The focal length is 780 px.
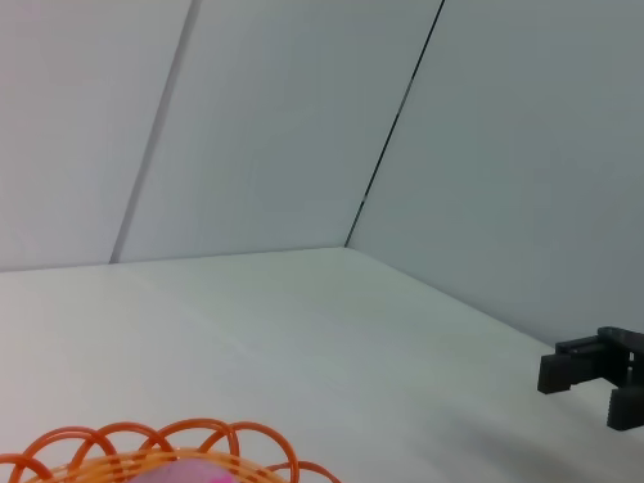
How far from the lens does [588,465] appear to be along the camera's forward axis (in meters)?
0.591

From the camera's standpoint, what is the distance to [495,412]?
0.626 metres

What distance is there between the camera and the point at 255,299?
26.49 inches

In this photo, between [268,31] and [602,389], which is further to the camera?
[602,389]

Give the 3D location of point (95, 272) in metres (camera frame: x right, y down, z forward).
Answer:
(-0.170, 0.024, 0.595)

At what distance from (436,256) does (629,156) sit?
249 millimetres

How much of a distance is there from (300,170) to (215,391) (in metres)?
0.372

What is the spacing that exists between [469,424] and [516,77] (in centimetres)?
48.1

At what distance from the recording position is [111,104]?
0.552 metres

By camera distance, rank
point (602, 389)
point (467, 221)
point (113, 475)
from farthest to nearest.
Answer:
point (467, 221), point (602, 389), point (113, 475)

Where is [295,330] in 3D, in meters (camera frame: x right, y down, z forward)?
(-0.022, 0.073, 0.637)

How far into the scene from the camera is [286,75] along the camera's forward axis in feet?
2.361

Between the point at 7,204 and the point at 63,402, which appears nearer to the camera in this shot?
the point at 63,402

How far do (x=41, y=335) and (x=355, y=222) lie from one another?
575 millimetres

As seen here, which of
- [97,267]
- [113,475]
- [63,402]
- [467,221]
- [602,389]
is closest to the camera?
[113,475]

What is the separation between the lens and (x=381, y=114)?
923 mm

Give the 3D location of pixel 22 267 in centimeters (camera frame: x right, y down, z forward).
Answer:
(-20.6, 1.8, 54.8)

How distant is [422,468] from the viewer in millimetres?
488

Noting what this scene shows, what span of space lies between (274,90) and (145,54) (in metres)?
0.175

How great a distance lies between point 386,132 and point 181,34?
0.415 meters

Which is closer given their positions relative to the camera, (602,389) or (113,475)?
(113,475)

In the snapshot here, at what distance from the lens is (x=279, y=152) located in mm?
765

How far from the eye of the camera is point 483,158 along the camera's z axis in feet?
3.068
